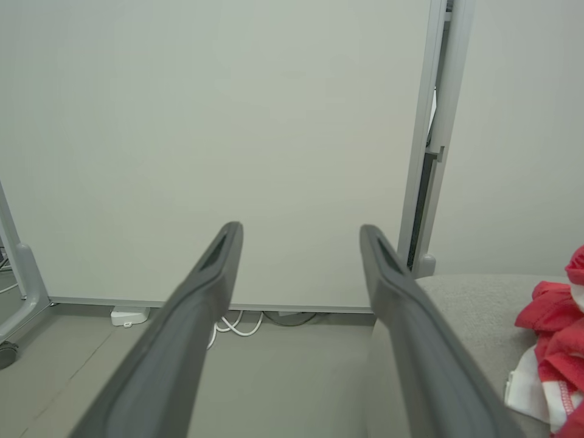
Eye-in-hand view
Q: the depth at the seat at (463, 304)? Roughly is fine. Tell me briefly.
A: Somewhere near 37 centimeters.
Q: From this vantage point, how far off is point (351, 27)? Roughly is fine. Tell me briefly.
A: Maybe 54 centimeters.
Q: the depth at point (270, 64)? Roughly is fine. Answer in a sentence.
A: The depth is 57 centimeters.
